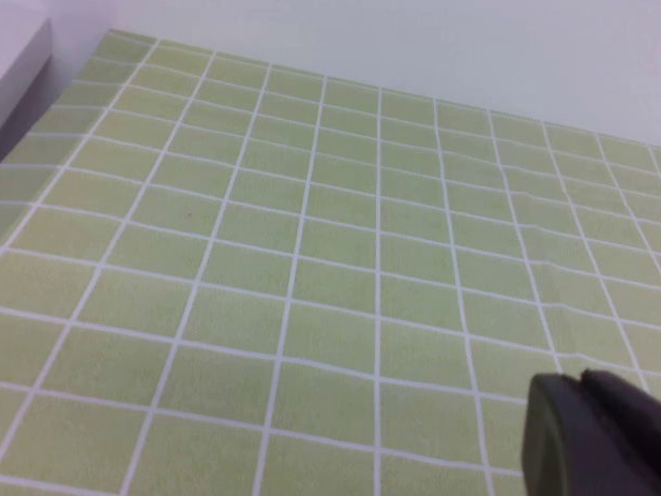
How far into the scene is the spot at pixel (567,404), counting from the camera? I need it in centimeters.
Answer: ~9.7 cm.
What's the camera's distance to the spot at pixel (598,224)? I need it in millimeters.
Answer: ~501 mm.
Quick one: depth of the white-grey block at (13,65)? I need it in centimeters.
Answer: ~51.1 cm.
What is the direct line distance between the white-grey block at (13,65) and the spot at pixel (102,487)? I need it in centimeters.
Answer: ~37.7 cm.
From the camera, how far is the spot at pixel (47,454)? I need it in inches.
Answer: ~10.8 in.
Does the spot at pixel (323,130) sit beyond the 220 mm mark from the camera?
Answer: Yes.
